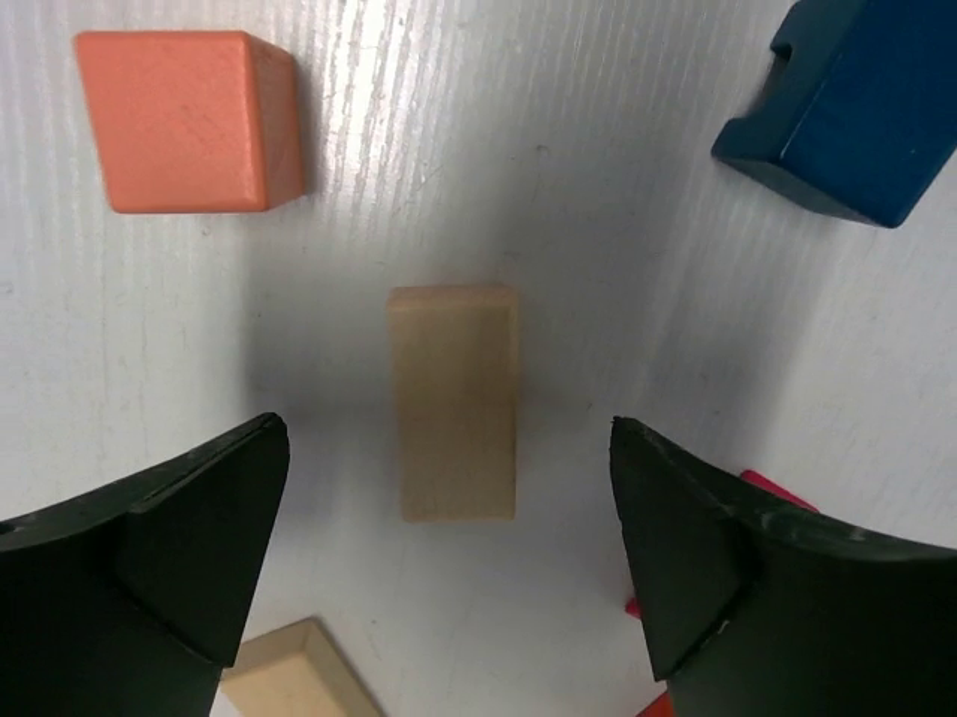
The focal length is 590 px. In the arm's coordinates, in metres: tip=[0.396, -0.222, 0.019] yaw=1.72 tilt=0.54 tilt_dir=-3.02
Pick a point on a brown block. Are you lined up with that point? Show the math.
Brown block: pixel (453, 332)
Going straight down, the gripper lands at: (446, 430)
Offset right in the image ~ 0.002 m
Offset up in the image ~ 0.028 m
Image right, in the arm's axes = (cos(yaw), sin(yaw)) = (cos(1.72), sin(1.72)) = (-0.149, 0.989)
Image up, in the arm's axes = (-sin(yaw), cos(yaw)) = (-0.989, -0.149)
Move = offset right * image right + offset up * image up = 0.002 * (-0.149, 0.989) + 0.028 * (-0.989, -0.149) = (-0.028, -0.002) m
Goal = tip + move = (0.396, -0.222) + (-0.028, -0.002) = (0.368, -0.224) m
Length of the move = sqrt((-0.028)**2 + (-0.002)**2) = 0.028 m
Lined up (within 0.02 m)? 0.028 >= 0.02, so no
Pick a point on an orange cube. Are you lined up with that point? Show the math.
Orange cube: pixel (195, 118)
Going straight down, the gripper lands at: (446, 430)
Offset right in the image ~ -0.042 m
Offset up in the image ~ 0.072 m
Image right, in the arm's axes = (cos(yaw), sin(yaw)) = (cos(1.72), sin(1.72)) = (-0.149, 0.989)
Image up, in the arm's axes = (-sin(yaw), cos(yaw)) = (-0.989, -0.149)
Move = offset right * image right + offset up * image up = -0.042 * (-0.149, 0.989) + 0.072 * (-0.989, -0.149) = (-0.065, -0.052) m
Goal = tip + move = (0.396, -0.222) + (-0.065, -0.052) = (0.331, -0.274) m
Length of the move = sqrt((-0.065)**2 + (-0.052)**2) = 0.083 m
Lined up (within 0.02 m)? 0.083 >= 0.02, so no
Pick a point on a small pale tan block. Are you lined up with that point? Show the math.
Small pale tan block: pixel (290, 672)
Going straight down, the gripper lands at: (446, 430)
Offset right in the image ~ -0.047 m
Offset up in the image ~ -0.076 m
Image right, in the arm's axes = (cos(yaw), sin(yaw)) = (cos(1.72), sin(1.72)) = (-0.149, 0.989)
Image up, in the arm's axes = (-sin(yaw), cos(yaw)) = (-0.989, -0.149)
Move = offset right * image right + offset up * image up = -0.047 * (-0.149, 0.989) + (-0.076) * (-0.989, -0.149) = (0.082, -0.035) m
Goal = tip + move = (0.396, -0.222) + (0.082, -0.035) = (0.478, -0.257) m
Length of the move = sqrt(0.082**2 + (-0.035)**2) = 0.089 m
Lined up (within 0.02 m)? 0.089 >= 0.02, so no
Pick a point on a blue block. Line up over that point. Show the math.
Blue block: pixel (853, 135)
Going straight down, the gripper lands at: (446, 430)
Offset right in the image ~ 0.075 m
Offset up in the image ~ 0.069 m
Image right, in the arm's axes = (cos(yaw), sin(yaw)) = (cos(1.72), sin(1.72)) = (-0.149, 0.989)
Image up, in the arm's axes = (-sin(yaw), cos(yaw)) = (-0.989, -0.149)
Move = offset right * image right + offset up * image up = 0.075 * (-0.149, 0.989) + 0.069 * (-0.989, -0.149) = (-0.079, 0.064) m
Goal = tip + move = (0.396, -0.222) + (-0.079, 0.064) = (0.317, -0.158) m
Length of the move = sqrt((-0.079)**2 + 0.064**2) = 0.102 m
Already lined up (within 0.02 m)? 0.102 >= 0.02, so no
